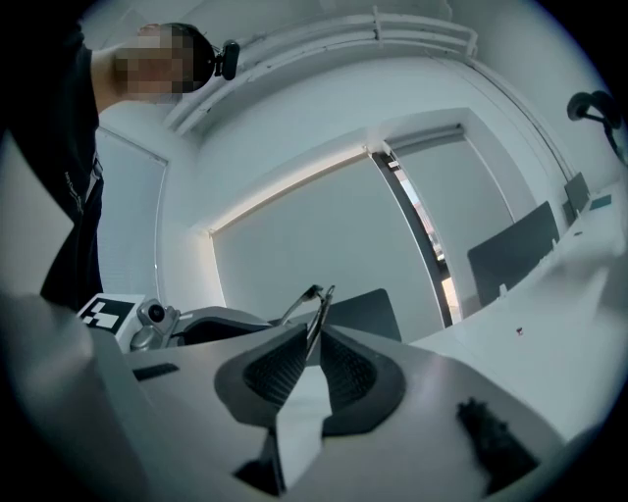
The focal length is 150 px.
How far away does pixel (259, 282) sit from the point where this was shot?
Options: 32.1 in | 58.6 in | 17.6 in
32.1 in
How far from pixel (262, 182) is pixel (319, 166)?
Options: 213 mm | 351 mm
351 mm
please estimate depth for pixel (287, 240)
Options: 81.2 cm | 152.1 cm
81.2 cm
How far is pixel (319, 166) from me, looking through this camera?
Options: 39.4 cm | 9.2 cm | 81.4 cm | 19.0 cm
81.4 cm
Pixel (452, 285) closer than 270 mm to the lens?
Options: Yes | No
No
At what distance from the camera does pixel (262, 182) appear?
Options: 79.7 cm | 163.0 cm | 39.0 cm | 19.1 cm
79.7 cm
